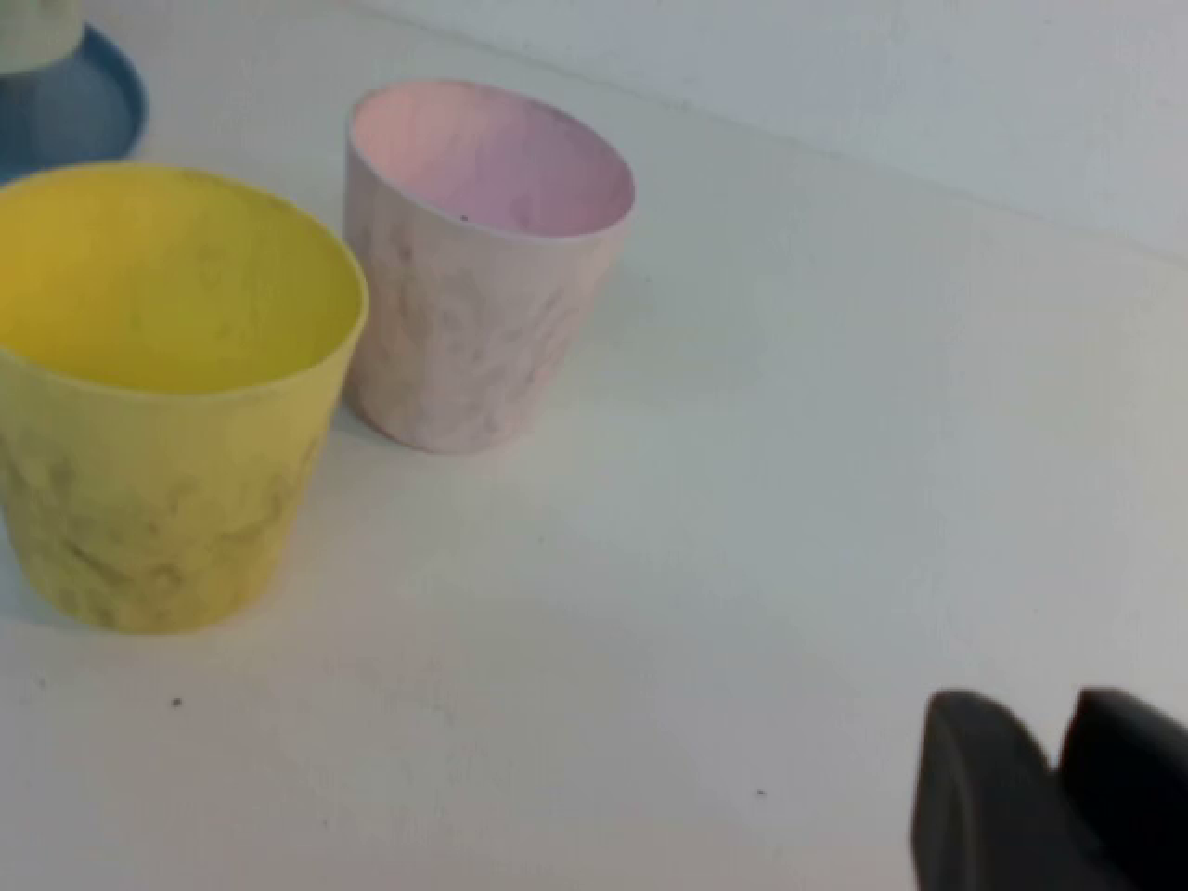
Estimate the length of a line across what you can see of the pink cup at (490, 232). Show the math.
Real span: about 10.3 cm
Edges: (490, 88), (490, 444)
Apparent span = 444 - 88 = 356 px
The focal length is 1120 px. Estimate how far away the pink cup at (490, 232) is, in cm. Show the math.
Depth = focal length * real span / apparent span = 1120 * 10.3 / 356 = 32.4 cm
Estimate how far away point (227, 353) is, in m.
0.28
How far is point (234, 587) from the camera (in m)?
0.27
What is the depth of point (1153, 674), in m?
0.37
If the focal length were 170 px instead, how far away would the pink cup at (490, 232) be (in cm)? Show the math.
Depth = focal length * real span / apparent span = 170 * 10.3 / 356 = 4.9 cm
